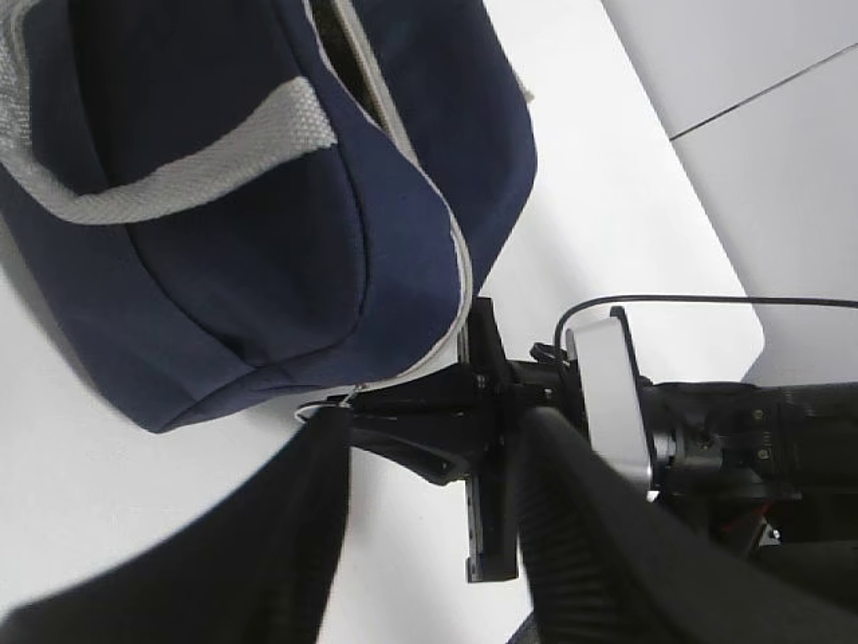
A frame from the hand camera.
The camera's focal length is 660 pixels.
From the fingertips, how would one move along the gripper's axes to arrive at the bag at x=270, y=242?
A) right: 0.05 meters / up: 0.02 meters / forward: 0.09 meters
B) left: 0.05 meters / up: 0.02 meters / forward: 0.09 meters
B
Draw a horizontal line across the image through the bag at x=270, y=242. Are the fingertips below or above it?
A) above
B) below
B
